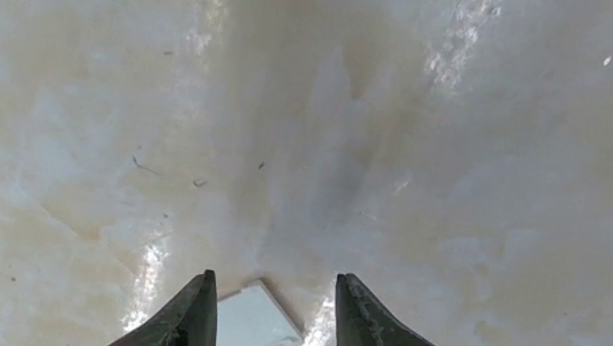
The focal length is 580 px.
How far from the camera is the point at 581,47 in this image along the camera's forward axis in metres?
0.137

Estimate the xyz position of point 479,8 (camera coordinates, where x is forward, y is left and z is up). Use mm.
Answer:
(134, -39, 37)

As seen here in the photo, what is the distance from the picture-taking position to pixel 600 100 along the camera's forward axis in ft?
0.471

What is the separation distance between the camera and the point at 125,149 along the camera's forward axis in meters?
0.155

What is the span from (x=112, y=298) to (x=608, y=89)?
15.3 centimetres

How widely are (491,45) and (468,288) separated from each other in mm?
74

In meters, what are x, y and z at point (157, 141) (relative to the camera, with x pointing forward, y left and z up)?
(0.154, 0.040, 0.008)

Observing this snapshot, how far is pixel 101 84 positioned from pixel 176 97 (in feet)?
0.063

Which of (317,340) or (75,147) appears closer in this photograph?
(75,147)

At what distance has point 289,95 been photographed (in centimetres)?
14.6

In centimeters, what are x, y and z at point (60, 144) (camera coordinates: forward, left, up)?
(15.5, 6.7, 0.8)

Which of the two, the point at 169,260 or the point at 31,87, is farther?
the point at 169,260

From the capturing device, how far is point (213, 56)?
0.466 feet

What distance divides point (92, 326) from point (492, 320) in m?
0.130

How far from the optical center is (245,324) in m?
0.184

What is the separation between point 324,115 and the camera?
14.8 centimetres

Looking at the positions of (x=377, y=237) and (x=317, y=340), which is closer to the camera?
(x=377, y=237)

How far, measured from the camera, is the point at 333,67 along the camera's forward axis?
14.2cm

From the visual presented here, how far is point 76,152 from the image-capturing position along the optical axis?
156 millimetres

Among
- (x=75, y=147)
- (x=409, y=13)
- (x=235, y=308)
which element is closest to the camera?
(x=409, y=13)

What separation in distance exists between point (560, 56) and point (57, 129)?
5.06 inches

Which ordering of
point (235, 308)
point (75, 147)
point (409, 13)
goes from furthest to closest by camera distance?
point (235, 308) → point (75, 147) → point (409, 13)

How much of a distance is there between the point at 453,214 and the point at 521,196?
19 millimetres
